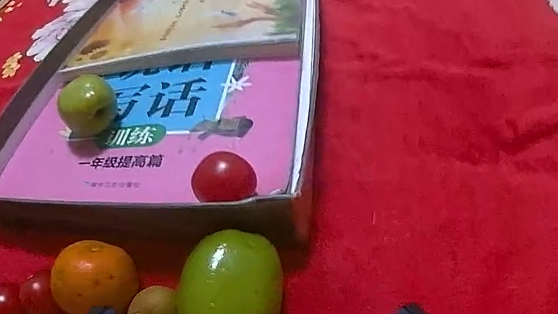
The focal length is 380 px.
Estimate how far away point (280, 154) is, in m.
0.205
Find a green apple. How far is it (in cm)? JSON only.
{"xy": [87, 103], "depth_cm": 21.6}
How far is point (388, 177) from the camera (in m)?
0.180
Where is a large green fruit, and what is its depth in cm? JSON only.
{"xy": [230, 294], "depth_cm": 13.9}
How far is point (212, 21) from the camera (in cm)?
29.2
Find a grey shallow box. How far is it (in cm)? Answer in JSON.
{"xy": [139, 207], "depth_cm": 15.8}
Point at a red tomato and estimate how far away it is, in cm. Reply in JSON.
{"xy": [224, 177], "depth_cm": 17.0}
